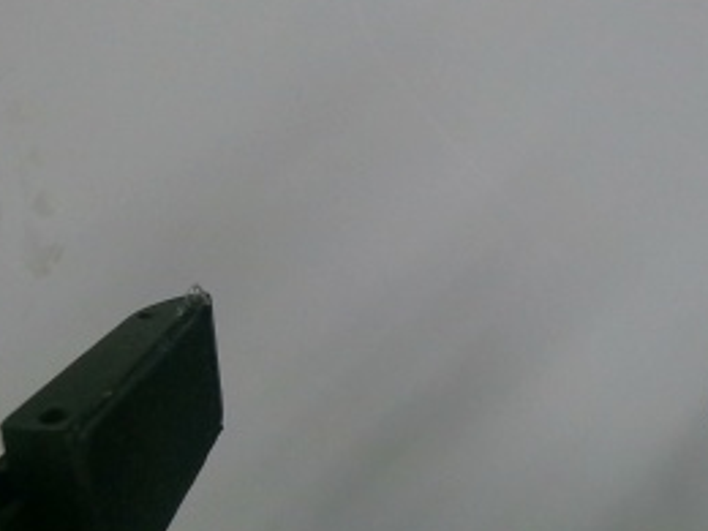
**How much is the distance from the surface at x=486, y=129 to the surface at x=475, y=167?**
It's about 1.6 centimeters.

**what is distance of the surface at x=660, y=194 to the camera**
Approximately 18.4 centimeters.

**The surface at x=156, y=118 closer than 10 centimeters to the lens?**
No

